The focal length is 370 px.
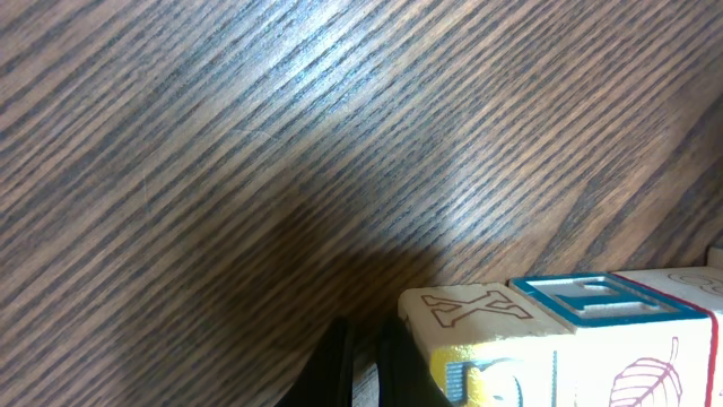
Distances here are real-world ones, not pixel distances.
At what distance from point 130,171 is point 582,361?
0.345ft

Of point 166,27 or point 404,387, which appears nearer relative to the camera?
point 404,387

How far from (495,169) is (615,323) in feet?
0.141

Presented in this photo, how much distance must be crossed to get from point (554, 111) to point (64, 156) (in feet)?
0.392

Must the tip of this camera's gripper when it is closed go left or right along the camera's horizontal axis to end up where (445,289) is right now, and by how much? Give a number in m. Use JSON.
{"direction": "right", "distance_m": 0.022}

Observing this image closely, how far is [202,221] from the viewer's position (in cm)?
8.9

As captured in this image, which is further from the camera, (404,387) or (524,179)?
(524,179)

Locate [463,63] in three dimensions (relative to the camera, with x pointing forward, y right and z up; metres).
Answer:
(0.090, 0.025, 0.035)

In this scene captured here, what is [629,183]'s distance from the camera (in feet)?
0.324

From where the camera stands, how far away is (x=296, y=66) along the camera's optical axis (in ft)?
0.284

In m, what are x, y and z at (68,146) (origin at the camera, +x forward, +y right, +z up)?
(0.084, -0.068, 0.013)

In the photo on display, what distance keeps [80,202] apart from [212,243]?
0.032m

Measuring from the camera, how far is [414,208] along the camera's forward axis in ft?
0.308

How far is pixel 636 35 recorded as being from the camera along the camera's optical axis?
0.094 meters

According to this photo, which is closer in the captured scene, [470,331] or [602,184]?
[470,331]

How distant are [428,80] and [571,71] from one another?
1.47 inches

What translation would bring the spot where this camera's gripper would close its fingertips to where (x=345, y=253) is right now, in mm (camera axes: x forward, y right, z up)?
(-2, -4, 21)

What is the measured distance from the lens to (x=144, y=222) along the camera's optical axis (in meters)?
0.088

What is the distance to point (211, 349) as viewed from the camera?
0.306 feet

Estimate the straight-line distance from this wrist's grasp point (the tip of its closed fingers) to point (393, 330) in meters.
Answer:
0.016

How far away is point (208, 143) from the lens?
87mm

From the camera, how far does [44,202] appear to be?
0.085 m

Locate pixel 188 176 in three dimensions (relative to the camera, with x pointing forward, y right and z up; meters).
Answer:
(0.087, -0.042, 0.007)
